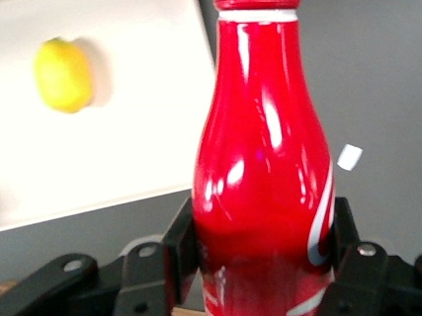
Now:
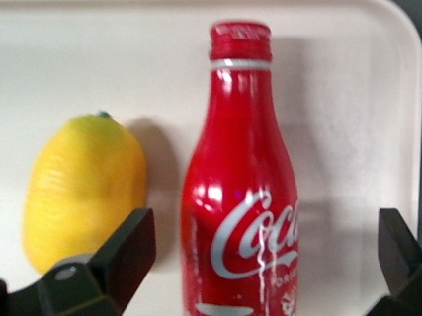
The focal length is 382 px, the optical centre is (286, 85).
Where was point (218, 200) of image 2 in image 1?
moved
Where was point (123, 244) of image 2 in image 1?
on the gripper
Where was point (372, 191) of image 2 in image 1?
[183, 39]
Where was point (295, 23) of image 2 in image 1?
out of view
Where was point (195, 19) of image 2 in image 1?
out of view
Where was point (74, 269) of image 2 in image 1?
on the gripper
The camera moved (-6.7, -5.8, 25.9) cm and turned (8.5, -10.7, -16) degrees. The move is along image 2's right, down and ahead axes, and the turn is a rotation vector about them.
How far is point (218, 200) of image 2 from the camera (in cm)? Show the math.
Same point in image 1: it moved, so can't triangulate
Estimated depth ≈ 14.9 cm
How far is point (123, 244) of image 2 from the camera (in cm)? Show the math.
Same point in image 1: it moves with the camera, so can't triangulate
Estimated depth ≈ 11.5 cm
